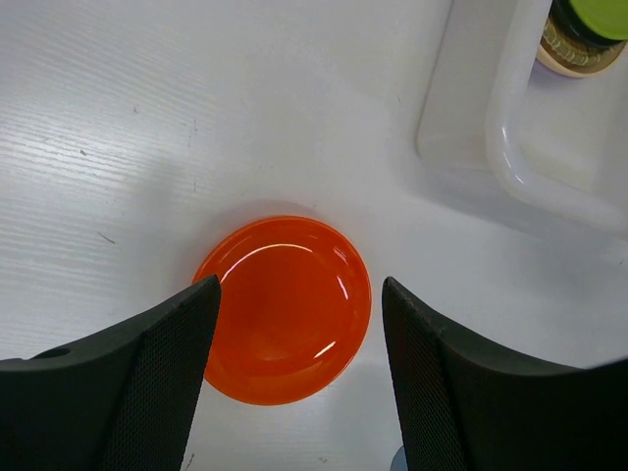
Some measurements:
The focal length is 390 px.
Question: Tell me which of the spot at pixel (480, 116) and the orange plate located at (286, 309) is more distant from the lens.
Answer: The orange plate located at (286, 309)

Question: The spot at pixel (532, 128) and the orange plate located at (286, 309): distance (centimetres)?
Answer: About 31.1 centimetres

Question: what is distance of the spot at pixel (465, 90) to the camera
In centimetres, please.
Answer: About 28.2 centimetres

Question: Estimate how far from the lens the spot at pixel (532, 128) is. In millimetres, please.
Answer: About 393 millimetres

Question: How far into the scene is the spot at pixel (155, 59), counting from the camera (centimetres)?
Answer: About 25.6 centimetres

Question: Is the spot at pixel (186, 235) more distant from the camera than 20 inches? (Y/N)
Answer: N

